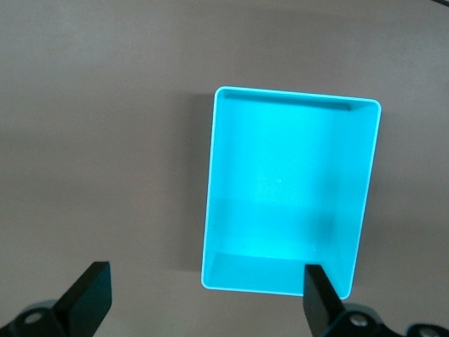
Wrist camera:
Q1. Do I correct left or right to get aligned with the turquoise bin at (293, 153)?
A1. The turquoise bin at (293, 153)? right.

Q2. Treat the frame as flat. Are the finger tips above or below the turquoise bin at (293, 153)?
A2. The finger tips appear below the turquoise bin at (293, 153) in the frame.

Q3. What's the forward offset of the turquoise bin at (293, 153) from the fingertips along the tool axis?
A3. 42.7 centimetres along the approach axis.

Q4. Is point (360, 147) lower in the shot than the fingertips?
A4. No.

